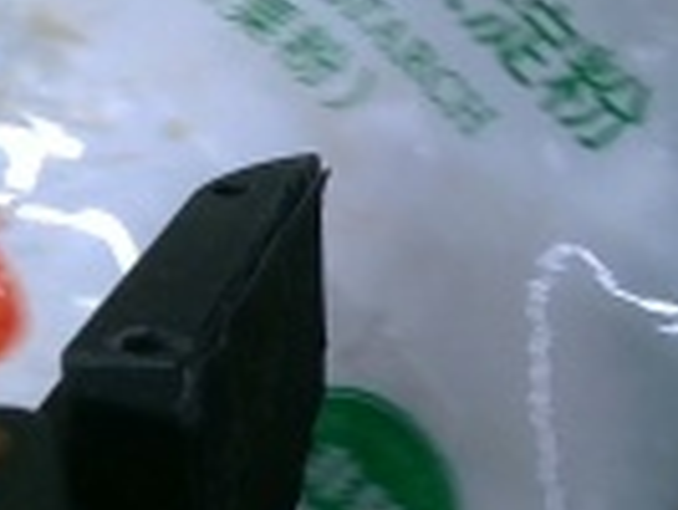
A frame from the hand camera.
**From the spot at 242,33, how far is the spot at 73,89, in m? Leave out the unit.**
0.020

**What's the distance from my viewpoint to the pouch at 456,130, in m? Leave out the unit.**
0.125

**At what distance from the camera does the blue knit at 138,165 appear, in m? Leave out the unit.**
Blue knit not found.

